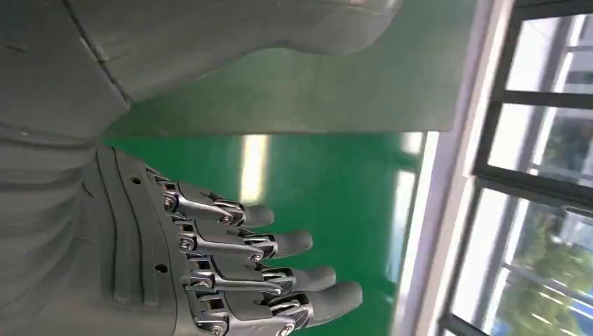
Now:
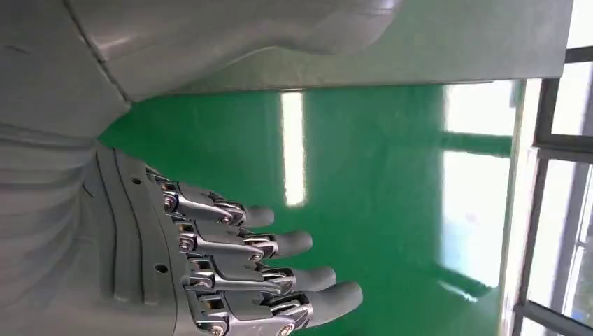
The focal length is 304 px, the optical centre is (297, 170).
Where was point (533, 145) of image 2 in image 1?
[471, 173]
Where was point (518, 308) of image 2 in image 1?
[442, 321]
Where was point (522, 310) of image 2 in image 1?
[446, 324]
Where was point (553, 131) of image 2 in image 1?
[489, 162]
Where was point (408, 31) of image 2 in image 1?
[274, 91]
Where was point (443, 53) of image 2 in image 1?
[315, 110]
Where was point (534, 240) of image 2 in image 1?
[465, 261]
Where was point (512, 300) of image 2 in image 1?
[437, 314]
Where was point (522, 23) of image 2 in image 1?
[408, 85]
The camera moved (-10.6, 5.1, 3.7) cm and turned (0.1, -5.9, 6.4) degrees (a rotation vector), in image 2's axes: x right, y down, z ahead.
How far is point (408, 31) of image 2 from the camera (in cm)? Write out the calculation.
Match in image 1: (274, 91)
Lens distortion: small
With the camera's turn undone = (274, 91) rotated by (-0.1, 5.9, -6.4) degrees = (297, 93)
Disparity in x = 297 − 408 = -111 px
Pixels from centre = 297 − 297 = 0 px
Depth = (focal length × move right − pixels from centre × move ahead) / disparity = (304 × (-10.6) − 0 × 3.7) / (-111) = (-3222.4 − 0) / (-111) = -3222.4 / (-111) = 29.0 cm
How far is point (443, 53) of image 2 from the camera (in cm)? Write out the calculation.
Match in image 1: (315, 110)
Lens distortion: small
With the camera's turn undone = (315, 110) rotated by (-0.1, 5.9, -6.4) degrees = (340, 107)
Disparity in x = 340 − 443 = -103 px
Pixels from centre = 340 − 297 = 43 px
Depth = (focal length × move right − pixels from centre × move ahead) / disparity = (304 × (-10.6) − 43 × 3.7) / (-103) = (-3222.4 − 159.1) / (-103) = -3381.5 / (-103) = 32.8 cm
